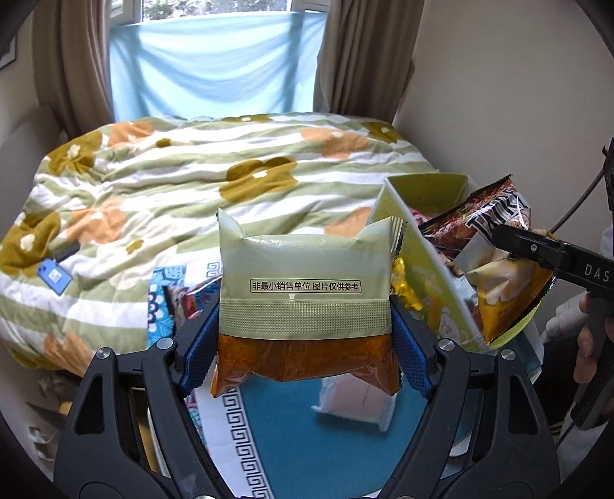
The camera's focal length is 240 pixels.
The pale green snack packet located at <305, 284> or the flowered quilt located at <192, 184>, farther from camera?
The flowered quilt is more distant.

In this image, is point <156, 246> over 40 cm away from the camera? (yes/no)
Yes.

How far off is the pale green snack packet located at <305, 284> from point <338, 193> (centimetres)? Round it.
I get 65 cm.

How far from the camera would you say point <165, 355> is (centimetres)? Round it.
Roughly 6 cm from the viewpoint.

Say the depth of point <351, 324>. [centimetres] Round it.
It's roughly 9 cm from the lens.

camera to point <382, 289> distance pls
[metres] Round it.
Roughly 0.09 m from the viewpoint.

